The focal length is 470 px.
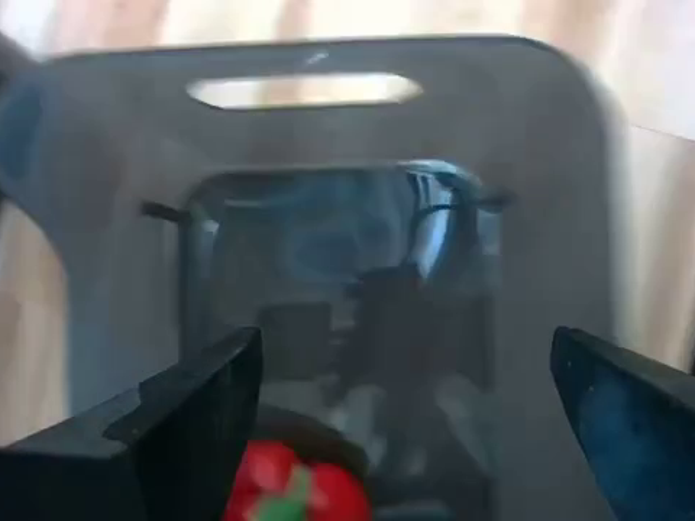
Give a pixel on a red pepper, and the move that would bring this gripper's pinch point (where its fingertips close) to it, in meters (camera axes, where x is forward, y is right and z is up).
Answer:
[291,485], offset (0.053, -0.034, -0.058)

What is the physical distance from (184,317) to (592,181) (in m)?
0.170

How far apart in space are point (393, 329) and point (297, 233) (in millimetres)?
53

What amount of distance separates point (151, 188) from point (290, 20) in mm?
86

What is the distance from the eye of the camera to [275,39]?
0.185 m

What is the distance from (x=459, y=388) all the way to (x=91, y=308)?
0.149 metres

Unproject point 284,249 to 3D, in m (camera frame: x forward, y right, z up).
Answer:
(0.186, -0.024, 0.004)

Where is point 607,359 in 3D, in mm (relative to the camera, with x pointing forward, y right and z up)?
(83, 48, -18)

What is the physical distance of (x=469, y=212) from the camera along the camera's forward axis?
181 mm

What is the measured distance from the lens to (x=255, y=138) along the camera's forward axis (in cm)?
18.6

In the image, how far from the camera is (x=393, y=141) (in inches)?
7.21

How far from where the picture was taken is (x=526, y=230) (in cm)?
18.1

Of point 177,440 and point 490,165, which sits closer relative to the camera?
point 177,440

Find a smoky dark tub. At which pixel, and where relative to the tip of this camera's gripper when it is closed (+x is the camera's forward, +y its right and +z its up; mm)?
(336, 188), offset (75, -19, 48)

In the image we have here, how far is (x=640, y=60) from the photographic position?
178 mm

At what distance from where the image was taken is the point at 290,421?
7.27 inches

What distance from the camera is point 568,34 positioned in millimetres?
180
